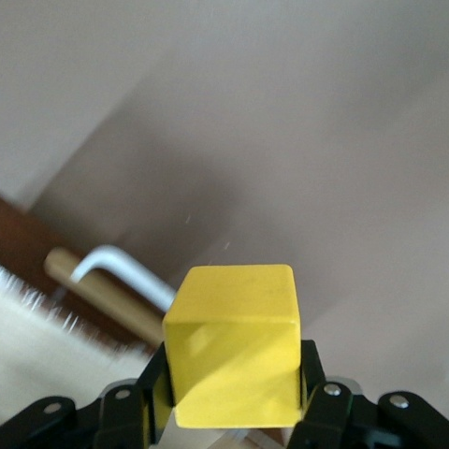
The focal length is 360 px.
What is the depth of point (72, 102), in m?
0.354
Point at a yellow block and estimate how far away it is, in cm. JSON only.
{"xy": [233, 320], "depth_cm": 12.8}
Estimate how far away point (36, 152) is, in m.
0.368
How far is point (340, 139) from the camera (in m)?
0.397
